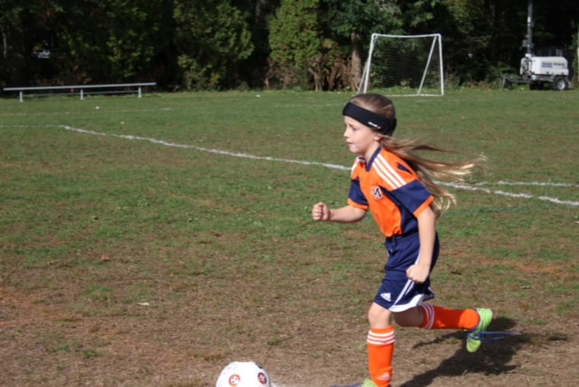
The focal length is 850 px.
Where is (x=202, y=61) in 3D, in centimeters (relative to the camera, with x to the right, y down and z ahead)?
(-384, -582, 3759)

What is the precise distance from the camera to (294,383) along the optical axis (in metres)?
4.54

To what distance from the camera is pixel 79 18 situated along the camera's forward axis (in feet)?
117

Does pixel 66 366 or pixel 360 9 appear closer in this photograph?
pixel 66 366

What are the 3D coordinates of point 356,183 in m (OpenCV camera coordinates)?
(0.36, -0.06, 4.62)

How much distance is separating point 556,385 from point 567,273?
91.7 inches

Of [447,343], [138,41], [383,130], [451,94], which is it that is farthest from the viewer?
[138,41]

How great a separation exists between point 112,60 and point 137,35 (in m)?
1.64

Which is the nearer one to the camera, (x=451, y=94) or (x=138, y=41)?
(x=451, y=94)

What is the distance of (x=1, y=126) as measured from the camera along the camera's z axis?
18.6 m

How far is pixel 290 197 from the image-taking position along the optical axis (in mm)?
9898

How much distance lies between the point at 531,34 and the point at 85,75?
20.2m

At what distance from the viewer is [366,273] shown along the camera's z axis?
6750 mm

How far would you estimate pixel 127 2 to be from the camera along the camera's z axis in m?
35.3

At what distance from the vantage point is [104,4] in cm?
3497

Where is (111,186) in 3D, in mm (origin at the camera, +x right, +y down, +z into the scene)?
(-2225, -91, 10672)

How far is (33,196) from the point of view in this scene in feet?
32.8

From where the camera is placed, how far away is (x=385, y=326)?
4.24 m

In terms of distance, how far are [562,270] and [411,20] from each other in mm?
33833

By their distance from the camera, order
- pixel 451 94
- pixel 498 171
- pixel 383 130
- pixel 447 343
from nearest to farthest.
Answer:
1. pixel 383 130
2. pixel 447 343
3. pixel 498 171
4. pixel 451 94

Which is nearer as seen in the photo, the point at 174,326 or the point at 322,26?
the point at 174,326

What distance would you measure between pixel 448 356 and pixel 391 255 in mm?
1042

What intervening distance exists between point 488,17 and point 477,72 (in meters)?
4.13
